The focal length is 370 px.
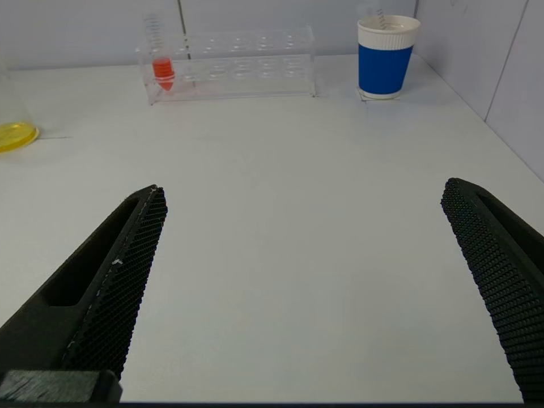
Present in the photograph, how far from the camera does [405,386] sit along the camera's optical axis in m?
0.207

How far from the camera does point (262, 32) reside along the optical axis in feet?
2.116

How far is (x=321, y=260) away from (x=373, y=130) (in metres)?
0.221

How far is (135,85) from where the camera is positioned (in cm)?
58.7

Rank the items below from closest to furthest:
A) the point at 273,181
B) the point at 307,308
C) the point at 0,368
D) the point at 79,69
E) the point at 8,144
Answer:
the point at 0,368, the point at 307,308, the point at 273,181, the point at 8,144, the point at 79,69

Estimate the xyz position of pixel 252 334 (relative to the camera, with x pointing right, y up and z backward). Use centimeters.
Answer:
(-1.3, -8.4, -23.8)

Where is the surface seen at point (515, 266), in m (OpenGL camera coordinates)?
(0.056, -0.014, -0.084)

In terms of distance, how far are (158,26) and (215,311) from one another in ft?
1.730

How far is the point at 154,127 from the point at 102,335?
0.429m

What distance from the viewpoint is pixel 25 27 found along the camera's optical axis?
2.082 ft

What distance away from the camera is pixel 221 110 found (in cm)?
49.8

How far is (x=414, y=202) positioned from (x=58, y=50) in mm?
664

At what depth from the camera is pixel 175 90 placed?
0.533 metres

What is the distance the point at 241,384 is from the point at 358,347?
2.97 inches

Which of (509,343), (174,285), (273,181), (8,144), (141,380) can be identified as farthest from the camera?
(8,144)

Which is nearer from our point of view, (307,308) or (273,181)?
(307,308)

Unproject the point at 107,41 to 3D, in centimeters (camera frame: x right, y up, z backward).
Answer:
(-28.9, 28.6, -65.1)

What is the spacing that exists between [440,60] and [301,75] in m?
0.214

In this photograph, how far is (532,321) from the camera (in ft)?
0.255

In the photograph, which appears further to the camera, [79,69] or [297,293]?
[79,69]

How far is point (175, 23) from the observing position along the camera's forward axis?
25.01 inches

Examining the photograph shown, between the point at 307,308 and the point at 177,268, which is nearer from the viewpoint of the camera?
the point at 307,308

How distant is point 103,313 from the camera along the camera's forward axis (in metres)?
0.079
